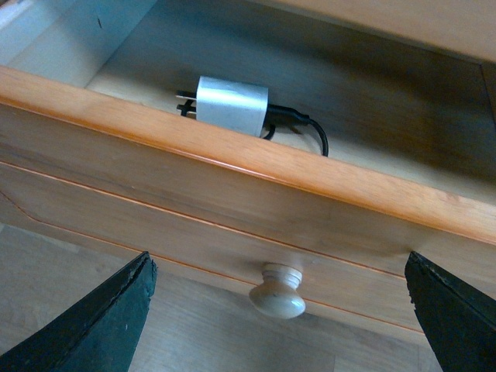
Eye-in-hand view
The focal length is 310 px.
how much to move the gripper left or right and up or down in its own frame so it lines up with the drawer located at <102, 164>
Left: 5.4 cm; up: 2.8 cm

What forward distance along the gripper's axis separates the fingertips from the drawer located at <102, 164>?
1.2 cm

